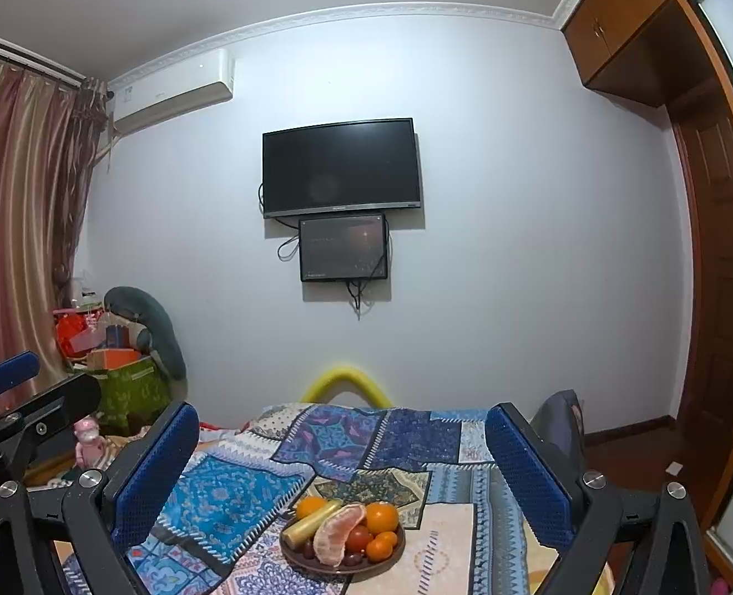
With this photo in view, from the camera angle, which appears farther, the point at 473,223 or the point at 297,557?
the point at 473,223

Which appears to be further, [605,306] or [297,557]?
[605,306]

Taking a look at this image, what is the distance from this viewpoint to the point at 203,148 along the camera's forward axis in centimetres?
159.7

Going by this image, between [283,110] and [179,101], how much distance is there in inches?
25.23

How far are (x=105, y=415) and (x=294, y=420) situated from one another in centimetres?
119.8

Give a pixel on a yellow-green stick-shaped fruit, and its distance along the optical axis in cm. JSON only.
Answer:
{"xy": [312, 523], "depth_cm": 42.0}

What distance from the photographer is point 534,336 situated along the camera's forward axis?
4.997 ft

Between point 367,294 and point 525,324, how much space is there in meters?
0.78

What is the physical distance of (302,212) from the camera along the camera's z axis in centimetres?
150.8

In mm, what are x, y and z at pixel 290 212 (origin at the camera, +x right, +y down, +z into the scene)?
(-343, -394, 1512)

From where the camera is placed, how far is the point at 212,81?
1415 millimetres

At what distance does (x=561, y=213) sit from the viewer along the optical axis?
1.47m

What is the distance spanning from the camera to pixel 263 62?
5.025ft

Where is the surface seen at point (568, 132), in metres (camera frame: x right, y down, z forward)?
(1.083, -0.878, 1.434)

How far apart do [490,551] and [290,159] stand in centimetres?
160.6

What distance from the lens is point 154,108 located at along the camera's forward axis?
1.50 meters

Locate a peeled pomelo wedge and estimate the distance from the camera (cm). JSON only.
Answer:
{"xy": [337, 534], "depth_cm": 40.0}

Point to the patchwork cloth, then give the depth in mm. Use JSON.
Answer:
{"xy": [450, 553], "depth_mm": 395}

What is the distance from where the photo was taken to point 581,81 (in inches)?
54.81

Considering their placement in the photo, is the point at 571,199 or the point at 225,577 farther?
the point at 571,199

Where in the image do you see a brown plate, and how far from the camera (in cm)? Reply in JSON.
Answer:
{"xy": [288, 553], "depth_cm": 38.1}
